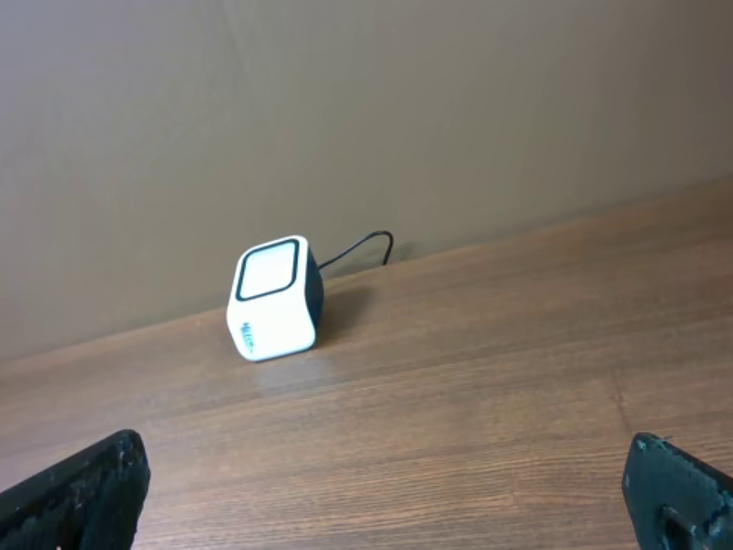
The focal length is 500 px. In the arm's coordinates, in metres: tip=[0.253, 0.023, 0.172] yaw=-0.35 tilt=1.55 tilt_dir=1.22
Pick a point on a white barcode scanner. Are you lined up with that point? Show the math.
White barcode scanner: pixel (274, 312)
Going straight down, the gripper lands: below the image
Gap right in the image ~ -0.163 m
Gap up in the image ~ 0.363 m
Image right, in the arm's axes = (cos(yaw), sin(yaw)) = (cos(-0.35), sin(-0.35)) = (0.939, -0.343)
Image up, in the arm's axes = (-sin(yaw), cos(yaw)) = (0.343, 0.939)
Move = gap right * image right + gap up * image up = -0.163 * (0.939, -0.343) + 0.363 * (0.343, 0.939) = (-0.029, 0.397) m
Goal = tip + move = (0.253, 0.023) + (-0.029, 0.397) = (0.224, 0.420) m
Distance to move = sqrt((-0.029)**2 + 0.397**2) = 0.398 m
Lined up (within 0.02 m)? 0.398 >= 0.02, so no
